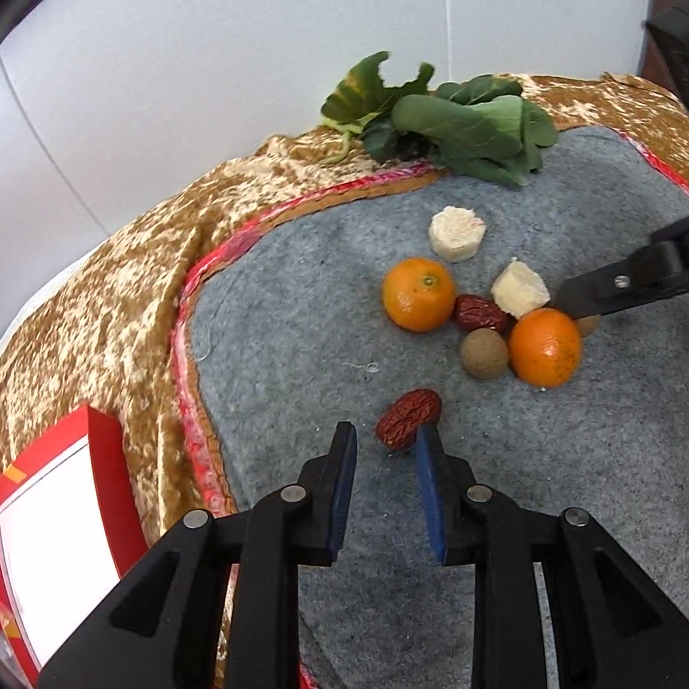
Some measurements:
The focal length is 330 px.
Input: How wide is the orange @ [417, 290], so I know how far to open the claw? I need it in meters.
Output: ~0.033 meters.
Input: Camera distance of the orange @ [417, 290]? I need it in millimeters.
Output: ~139 millimeters.
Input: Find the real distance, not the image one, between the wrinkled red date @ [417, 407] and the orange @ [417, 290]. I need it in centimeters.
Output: ~5.0 centimeters.
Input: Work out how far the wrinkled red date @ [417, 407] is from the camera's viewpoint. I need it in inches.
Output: ~5.2 inches.
